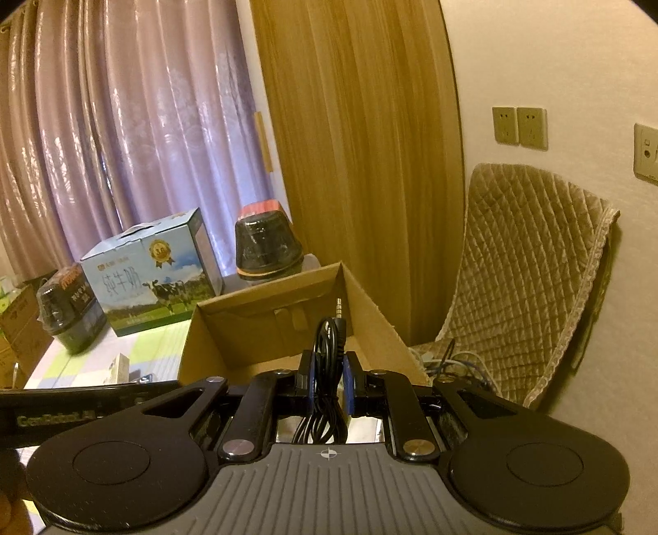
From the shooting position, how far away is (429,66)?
2.004ft

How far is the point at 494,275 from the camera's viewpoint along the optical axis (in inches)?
25.68

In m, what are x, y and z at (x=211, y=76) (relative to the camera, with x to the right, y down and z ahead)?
(-0.531, -0.961, 1.116)

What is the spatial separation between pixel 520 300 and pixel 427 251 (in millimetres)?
337

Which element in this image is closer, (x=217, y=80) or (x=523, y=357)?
(x=523, y=357)

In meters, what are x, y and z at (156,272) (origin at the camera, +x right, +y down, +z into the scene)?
(-0.330, -0.024, 0.533)

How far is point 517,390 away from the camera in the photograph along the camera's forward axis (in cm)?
58.0

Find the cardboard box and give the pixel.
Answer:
(370, 317)

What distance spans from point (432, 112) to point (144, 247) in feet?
2.420

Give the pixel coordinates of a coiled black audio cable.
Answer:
(327, 362)

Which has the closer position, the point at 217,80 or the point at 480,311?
the point at 480,311

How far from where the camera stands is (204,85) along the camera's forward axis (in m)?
1.128

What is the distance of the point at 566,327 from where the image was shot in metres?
0.438

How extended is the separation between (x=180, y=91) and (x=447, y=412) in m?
1.583

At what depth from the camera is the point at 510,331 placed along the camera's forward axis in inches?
24.17

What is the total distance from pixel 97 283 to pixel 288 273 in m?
0.409

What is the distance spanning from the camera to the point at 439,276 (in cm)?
91.1

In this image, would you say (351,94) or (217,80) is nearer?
(351,94)

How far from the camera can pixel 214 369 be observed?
0.376 m
